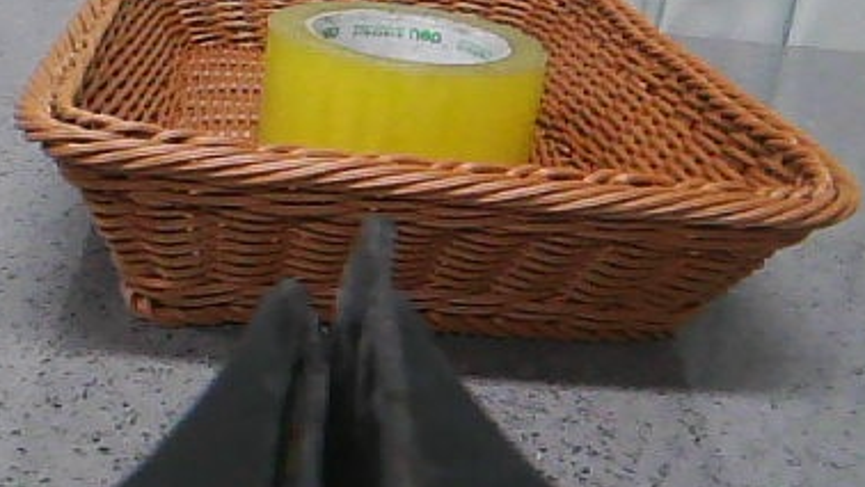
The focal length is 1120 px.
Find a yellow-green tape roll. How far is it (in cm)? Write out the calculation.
Location: (367, 76)
Opposite edges: (266, 68), (540, 93)
Size in pixels = √((540 − 266)² + (93 − 68)²) = 275 px
Real size ≈ 10.3 cm
Depth = focal length × real size / size in pixels = 1120 × 10.3 / 275 = 41.9 cm
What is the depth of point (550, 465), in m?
0.289
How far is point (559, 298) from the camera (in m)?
0.333
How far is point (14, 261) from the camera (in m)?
0.362
